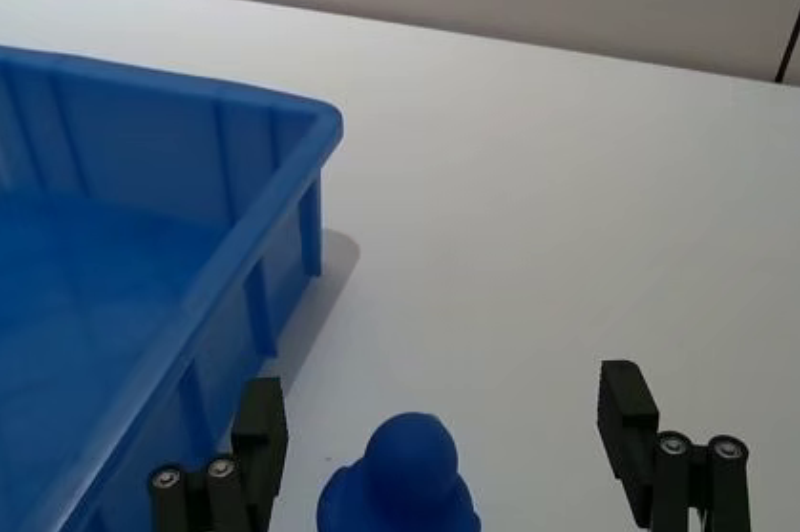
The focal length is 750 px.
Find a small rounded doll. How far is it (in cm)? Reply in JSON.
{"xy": [400, 473], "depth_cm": 21.0}
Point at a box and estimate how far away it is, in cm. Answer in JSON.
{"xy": [140, 86], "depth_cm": 30.0}
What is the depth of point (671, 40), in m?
0.49
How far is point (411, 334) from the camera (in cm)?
30.3
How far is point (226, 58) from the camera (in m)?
0.47
